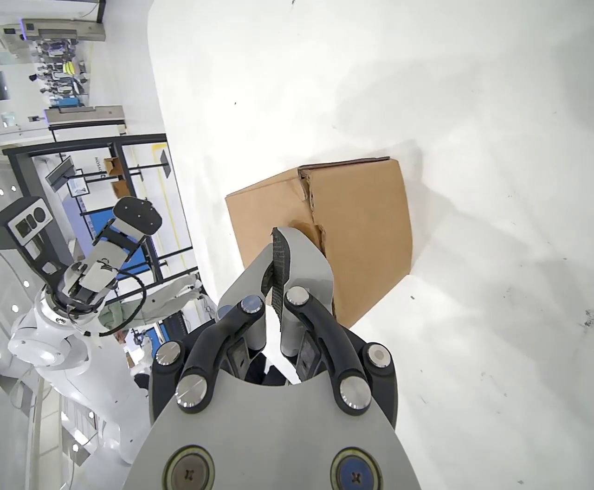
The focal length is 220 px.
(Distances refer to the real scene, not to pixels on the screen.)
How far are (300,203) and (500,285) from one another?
0.12 m

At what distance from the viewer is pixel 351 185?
0.357 feet

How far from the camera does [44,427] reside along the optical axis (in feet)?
11.34

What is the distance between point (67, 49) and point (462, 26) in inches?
223.50

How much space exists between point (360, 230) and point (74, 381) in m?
0.46

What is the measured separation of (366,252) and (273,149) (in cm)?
15.5

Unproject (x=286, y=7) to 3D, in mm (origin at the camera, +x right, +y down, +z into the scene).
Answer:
(7, -180, 155)

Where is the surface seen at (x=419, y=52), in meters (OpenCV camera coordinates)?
(0.075, -0.101, 0.106)

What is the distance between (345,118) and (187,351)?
16.6 cm

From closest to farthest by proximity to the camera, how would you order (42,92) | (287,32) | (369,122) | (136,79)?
(369,122), (287,32), (136,79), (42,92)

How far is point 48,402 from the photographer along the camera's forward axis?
3.62m

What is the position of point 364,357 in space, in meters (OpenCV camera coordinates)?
(0.027, 0.036, 0.071)

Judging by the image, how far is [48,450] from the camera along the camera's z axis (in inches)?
132.08

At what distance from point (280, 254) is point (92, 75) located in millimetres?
5703

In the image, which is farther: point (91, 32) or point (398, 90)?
point (91, 32)

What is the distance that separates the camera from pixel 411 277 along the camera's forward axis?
0.503 feet

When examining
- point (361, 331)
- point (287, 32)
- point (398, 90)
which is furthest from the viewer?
point (361, 331)

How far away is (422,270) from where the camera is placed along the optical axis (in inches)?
5.73

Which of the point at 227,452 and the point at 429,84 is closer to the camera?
the point at 227,452

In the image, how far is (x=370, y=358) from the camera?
2.72 inches

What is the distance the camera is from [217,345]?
6.9 centimetres

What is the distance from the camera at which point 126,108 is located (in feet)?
9.98

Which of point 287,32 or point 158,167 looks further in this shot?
point 158,167
